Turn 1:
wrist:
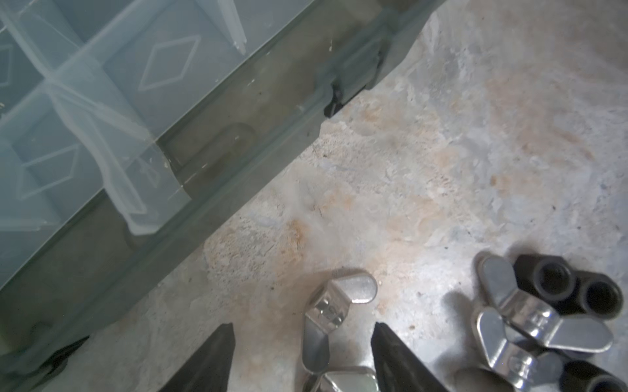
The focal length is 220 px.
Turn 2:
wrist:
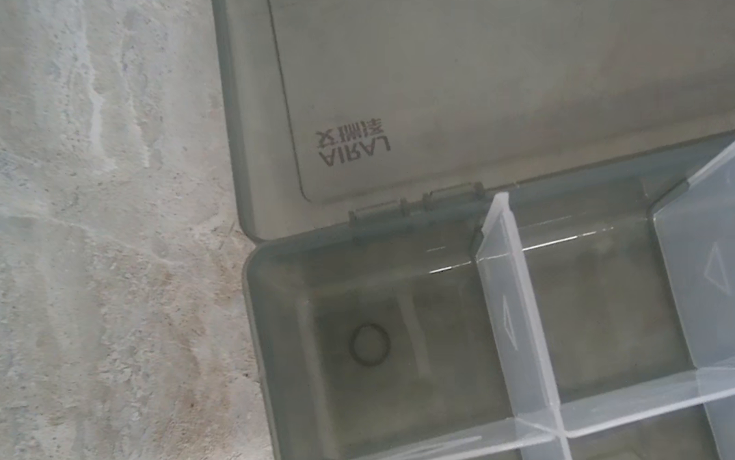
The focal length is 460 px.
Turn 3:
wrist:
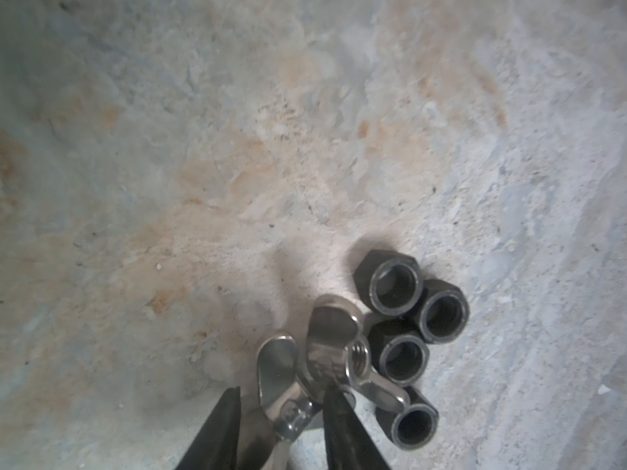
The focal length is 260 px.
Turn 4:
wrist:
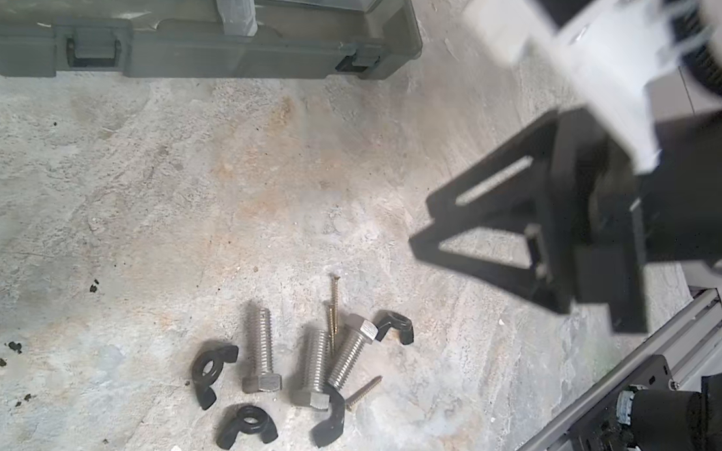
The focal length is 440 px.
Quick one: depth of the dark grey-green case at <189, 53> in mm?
264

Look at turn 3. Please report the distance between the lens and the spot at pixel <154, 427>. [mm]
92

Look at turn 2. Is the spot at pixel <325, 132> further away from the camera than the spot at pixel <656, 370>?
yes

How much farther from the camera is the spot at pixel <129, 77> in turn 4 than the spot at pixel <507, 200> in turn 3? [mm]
159

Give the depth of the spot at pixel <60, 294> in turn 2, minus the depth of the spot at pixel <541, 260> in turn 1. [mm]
85

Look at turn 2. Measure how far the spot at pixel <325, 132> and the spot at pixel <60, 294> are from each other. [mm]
119

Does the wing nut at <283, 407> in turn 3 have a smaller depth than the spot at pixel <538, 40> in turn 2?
yes

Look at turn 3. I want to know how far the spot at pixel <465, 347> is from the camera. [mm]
123

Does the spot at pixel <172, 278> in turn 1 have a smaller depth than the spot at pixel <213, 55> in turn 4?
yes

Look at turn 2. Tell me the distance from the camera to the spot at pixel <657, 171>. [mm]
141

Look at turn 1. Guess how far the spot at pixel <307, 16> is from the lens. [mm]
137

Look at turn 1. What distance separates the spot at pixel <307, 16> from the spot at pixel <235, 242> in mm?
139

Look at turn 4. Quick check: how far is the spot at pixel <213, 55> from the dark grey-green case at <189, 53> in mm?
16

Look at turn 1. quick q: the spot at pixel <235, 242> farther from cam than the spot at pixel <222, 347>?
yes

